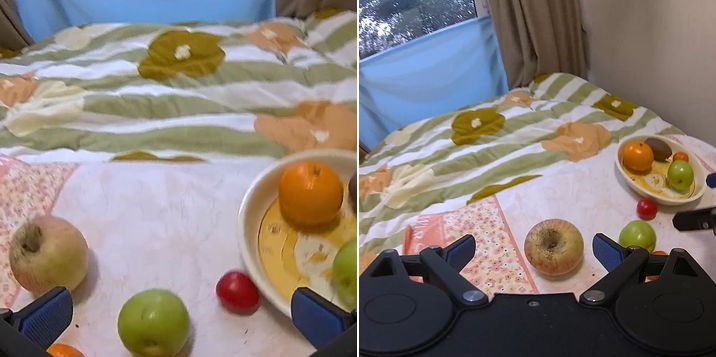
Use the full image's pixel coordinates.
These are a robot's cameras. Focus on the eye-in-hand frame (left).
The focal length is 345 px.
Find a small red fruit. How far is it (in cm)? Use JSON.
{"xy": [236, 291], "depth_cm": 26.2}
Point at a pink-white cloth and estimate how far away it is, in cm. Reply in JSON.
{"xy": [150, 211], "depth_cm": 35.4}
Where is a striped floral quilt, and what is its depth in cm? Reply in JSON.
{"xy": [174, 82], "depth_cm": 85.0}
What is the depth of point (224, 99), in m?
0.783
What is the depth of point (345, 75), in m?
0.744
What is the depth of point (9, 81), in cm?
97.0
